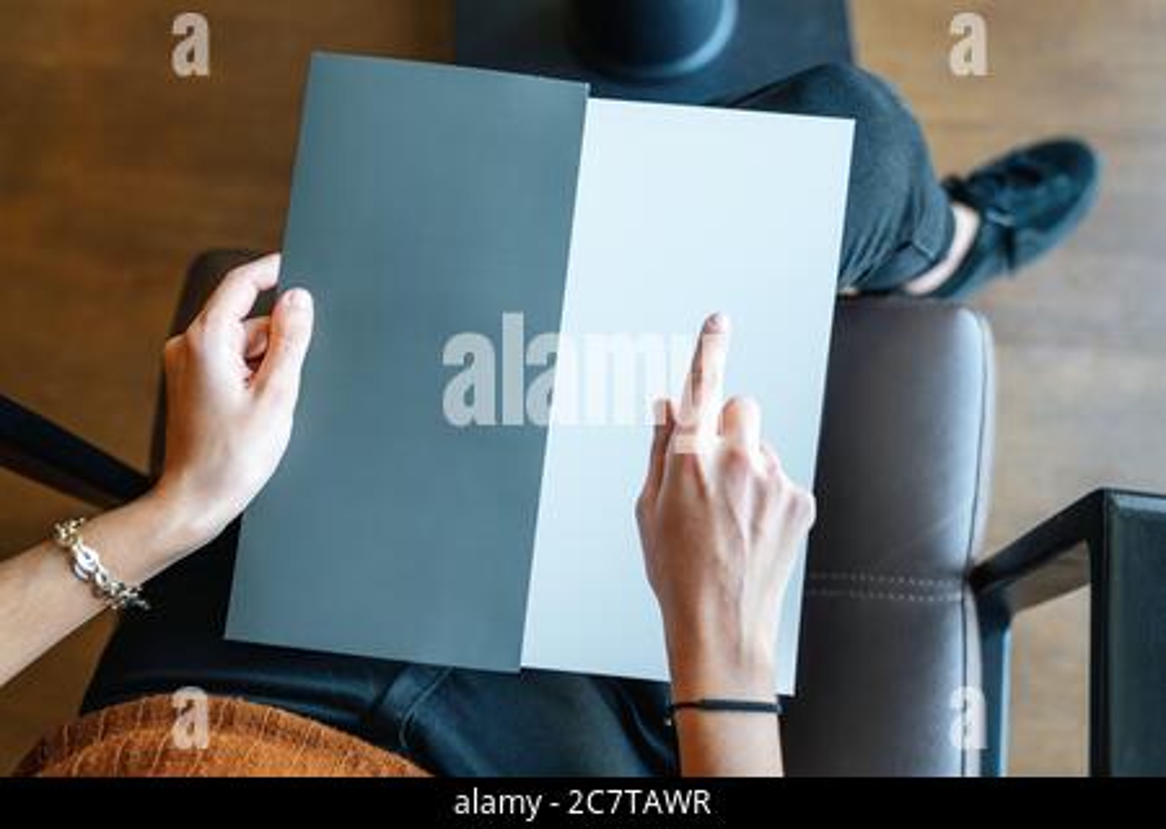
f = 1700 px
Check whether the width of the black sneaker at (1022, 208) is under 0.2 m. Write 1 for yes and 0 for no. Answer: 1
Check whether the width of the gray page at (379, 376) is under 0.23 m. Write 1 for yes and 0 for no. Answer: 1
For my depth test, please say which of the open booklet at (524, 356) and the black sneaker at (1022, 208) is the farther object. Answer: the black sneaker
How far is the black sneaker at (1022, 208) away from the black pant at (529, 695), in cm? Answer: 54.1 cm
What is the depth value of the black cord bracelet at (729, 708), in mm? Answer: 806 mm
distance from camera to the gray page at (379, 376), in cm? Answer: 89.8 cm
